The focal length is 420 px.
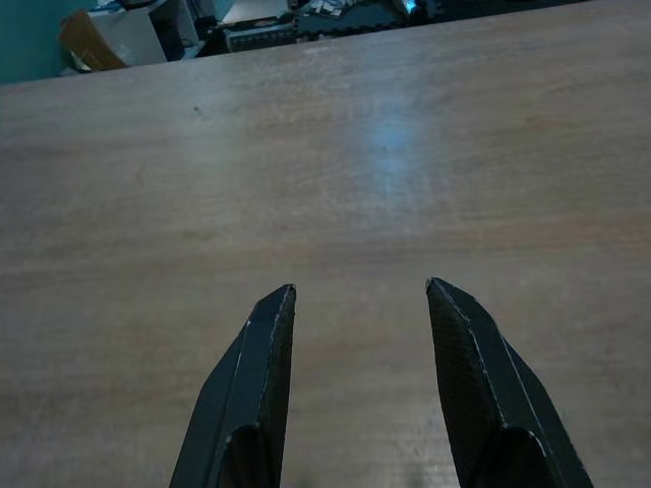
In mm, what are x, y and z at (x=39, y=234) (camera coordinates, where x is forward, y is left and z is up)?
(271, 193, 6)

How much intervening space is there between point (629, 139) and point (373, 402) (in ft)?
0.765

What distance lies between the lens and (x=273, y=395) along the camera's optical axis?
7.4 centimetres

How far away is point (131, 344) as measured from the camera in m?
0.193

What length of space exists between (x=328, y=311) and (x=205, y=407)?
0.412 ft

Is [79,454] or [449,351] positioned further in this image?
[79,454]

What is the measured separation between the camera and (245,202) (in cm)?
26.4

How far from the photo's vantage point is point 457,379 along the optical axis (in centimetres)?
8.4

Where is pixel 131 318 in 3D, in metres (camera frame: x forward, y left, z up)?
(0.204, 0.099, -0.038)

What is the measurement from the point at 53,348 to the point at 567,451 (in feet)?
0.720

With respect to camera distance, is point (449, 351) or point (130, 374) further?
point (130, 374)

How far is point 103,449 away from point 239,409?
5.04 inches

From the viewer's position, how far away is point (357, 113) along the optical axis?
1.105 feet

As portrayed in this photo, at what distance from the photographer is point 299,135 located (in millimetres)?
324

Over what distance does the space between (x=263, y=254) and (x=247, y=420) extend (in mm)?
164

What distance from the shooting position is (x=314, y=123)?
33.5cm

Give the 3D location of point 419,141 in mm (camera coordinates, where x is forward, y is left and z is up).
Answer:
(292, -62, 71)

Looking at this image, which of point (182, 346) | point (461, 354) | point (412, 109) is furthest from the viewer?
point (412, 109)

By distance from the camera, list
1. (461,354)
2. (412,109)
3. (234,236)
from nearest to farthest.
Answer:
(461,354)
(234,236)
(412,109)

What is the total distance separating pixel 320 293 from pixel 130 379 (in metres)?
0.092

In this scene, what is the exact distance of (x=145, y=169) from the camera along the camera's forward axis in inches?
12.31

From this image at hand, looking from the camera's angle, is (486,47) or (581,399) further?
(486,47)

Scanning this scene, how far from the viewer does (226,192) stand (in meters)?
0.274
